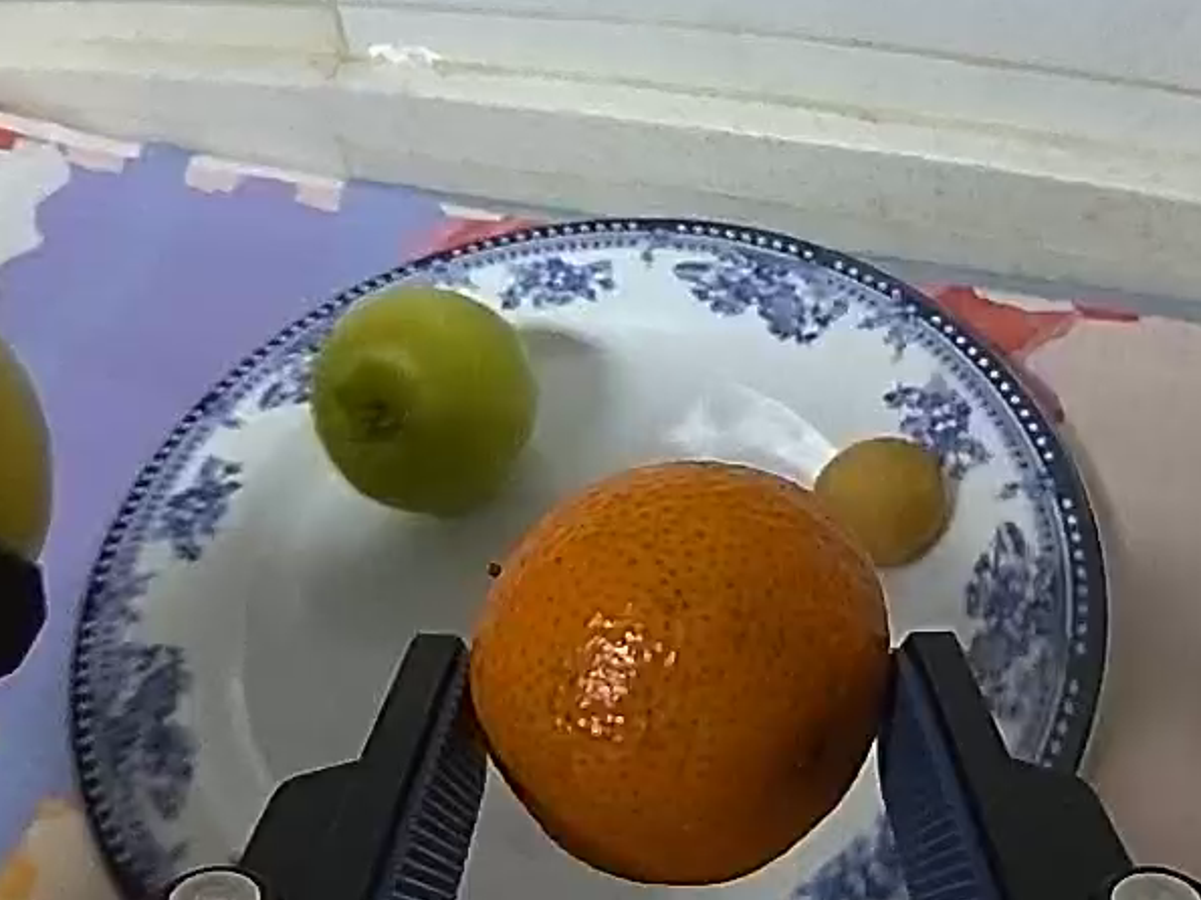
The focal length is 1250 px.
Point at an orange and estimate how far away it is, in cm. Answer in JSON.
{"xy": [687, 666], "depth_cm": 9.8}
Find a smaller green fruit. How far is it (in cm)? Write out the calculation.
Position in the image: (424, 398)
Endpoints: (308, 382), (536, 416)
Size in the image = sqrt((536 - 308)**2 + (416 - 382)**2) = 231 px
Actual size ~ 5.0 cm
Distance from the camera = focal length * actual size / size in the image = 1250 * 5.0 / 231 = 27.1 cm
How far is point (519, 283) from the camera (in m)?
0.320
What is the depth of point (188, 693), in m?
0.243
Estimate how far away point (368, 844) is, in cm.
7.8
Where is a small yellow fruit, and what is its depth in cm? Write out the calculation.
Position in the image: (879, 497)
Endpoints: (849, 447), (936, 545)
Size in the image = sqrt((936 - 849)**2 + (545 - 447)**2) = 131 px
Actual size ~ 2.7 cm
Distance from the camera = focal length * actual size / size in the image = 1250 * 2.7 / 131 = 25.8 cm
